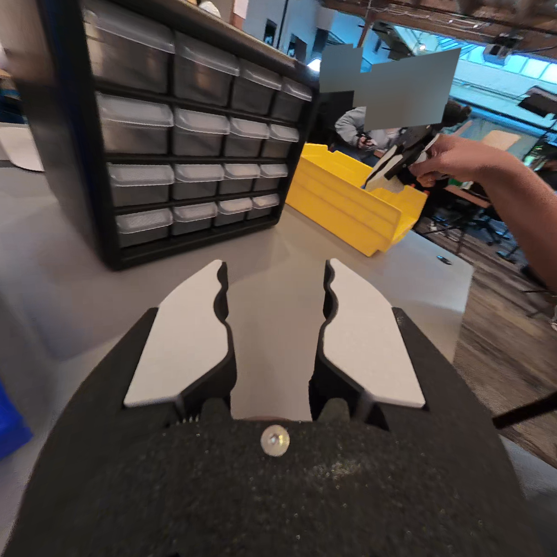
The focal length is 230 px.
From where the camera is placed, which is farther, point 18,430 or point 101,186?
point 101,186

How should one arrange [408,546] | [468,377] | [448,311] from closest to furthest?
1. [408,546]
2. [448,311]
3. [468,377]

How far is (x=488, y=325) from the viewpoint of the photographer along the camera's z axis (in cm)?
171.2

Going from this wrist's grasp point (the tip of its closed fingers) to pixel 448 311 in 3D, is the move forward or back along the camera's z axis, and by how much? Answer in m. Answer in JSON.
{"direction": "forward", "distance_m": 0.240}

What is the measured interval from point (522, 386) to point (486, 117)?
18.982ft

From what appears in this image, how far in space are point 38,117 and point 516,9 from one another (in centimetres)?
759.7

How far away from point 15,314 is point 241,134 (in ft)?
0.83

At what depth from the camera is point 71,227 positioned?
271 mm

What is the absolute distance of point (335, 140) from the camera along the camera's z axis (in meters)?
2.21

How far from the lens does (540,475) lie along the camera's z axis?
31.7 cm

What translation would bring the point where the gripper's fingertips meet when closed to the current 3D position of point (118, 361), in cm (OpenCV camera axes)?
(-4.7, 3.5, -7.3)

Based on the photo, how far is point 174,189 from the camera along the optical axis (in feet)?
0.80

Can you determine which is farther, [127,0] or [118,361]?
[127,0]

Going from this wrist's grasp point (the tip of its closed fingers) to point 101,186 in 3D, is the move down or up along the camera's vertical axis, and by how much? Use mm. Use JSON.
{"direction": "up", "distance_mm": 62}

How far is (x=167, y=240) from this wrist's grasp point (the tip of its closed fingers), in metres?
0.19

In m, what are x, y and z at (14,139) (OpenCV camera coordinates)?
(-0.413, -0.216, 0.365)

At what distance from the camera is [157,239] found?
0.27 meters

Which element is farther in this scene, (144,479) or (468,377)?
(468,377)

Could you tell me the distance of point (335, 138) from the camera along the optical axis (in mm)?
2216

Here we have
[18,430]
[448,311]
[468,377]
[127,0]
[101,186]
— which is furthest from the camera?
[468,377]

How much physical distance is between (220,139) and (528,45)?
7.70 metres

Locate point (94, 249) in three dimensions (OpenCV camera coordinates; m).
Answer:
(-0.181, -0.028, 0.230)

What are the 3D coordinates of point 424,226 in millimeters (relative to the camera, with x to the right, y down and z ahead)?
(1866, -663, 2992)

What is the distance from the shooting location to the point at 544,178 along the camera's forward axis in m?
2.33

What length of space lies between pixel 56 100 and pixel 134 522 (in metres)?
0.23

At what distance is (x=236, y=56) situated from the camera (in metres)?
0.20

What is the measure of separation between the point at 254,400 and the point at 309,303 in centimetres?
14.0
